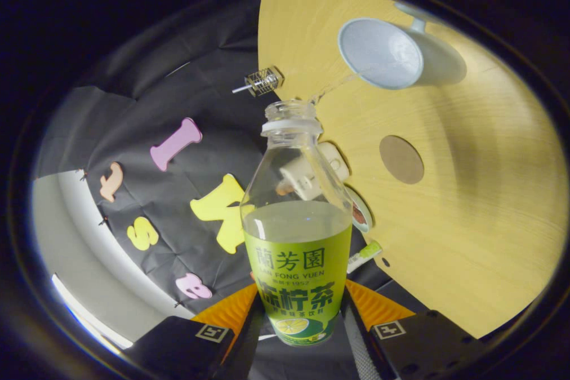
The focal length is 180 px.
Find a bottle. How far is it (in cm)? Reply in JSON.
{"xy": [296, 204], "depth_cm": 8.0}
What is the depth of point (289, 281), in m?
0.08
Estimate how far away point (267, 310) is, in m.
0.10
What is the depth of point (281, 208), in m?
0.08
